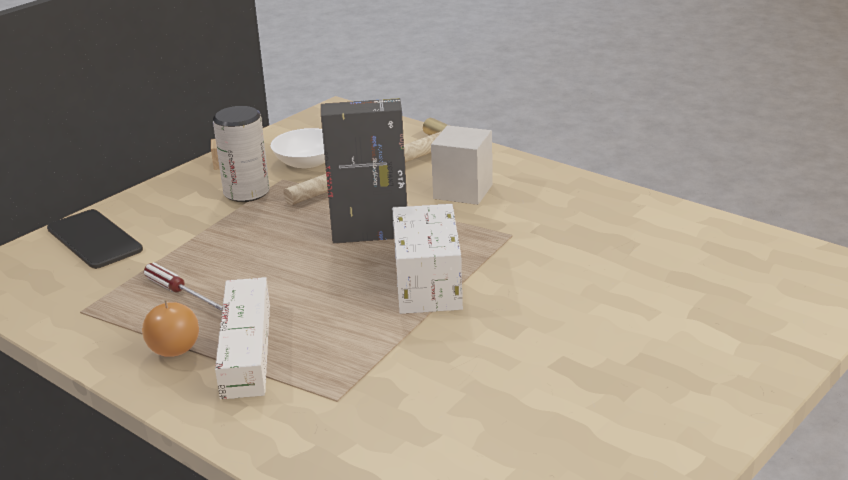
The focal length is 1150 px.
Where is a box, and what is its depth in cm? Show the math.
Pixel: (462, 164)
Opposite edges: (462, 127), (462, 202)
Size in the image = 202 − 127 = 75 px
Physical size ≈ 10.4 cm
Distance from the camera = focal length × physical size ÷ size in the image = 1150 × 10.4 ÷ 75 = 159.5 cm
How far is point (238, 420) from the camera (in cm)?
118.9
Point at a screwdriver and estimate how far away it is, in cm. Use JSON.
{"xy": [173, 282], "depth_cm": 140.1}
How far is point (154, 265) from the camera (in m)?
1.435
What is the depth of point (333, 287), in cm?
140.8
